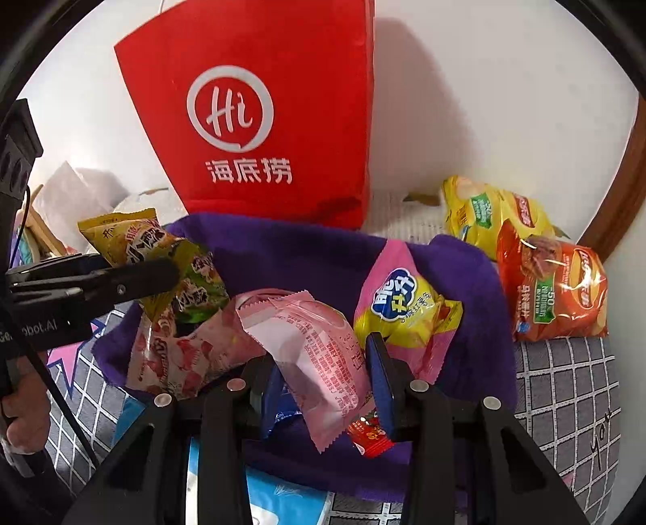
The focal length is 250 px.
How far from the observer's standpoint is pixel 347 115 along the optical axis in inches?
6.21

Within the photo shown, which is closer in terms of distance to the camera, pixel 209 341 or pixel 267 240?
pixel 209 341

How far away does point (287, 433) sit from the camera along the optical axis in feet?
0.520

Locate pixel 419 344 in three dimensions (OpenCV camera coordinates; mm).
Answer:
(59, 45, 150)

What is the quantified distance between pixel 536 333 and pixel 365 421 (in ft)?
0.596

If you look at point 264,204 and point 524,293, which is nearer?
point 524,293

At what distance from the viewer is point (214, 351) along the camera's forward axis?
173 millimetres

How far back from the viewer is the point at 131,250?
4.24 inches

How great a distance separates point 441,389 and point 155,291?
21.1cm

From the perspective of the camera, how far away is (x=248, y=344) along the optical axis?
18.7 centimetres

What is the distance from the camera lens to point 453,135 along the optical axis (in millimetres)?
252

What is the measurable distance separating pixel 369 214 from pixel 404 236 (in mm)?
55

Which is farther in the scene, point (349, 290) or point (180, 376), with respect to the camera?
point (349, 290)

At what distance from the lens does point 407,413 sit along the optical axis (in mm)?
68

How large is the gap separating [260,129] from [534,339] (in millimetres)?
313

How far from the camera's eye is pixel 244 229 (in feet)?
0.832

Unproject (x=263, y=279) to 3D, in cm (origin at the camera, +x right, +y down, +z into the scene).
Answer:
(-6.5, 0.5, 24.1)

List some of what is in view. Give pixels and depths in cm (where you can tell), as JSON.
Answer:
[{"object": "yellow chip bag", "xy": [485, 210], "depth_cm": 22.5}, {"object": "pink-and-yellow chip packet", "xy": [404, 311], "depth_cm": 15.3}, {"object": "orange chip bag", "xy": [553, 287]}, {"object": "red paper bag", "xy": [263, 101], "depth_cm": 15.2}, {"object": "pink strawberry packet", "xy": [182, 355], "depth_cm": 16.0}, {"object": "grey checked cover", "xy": [565, 384]}]
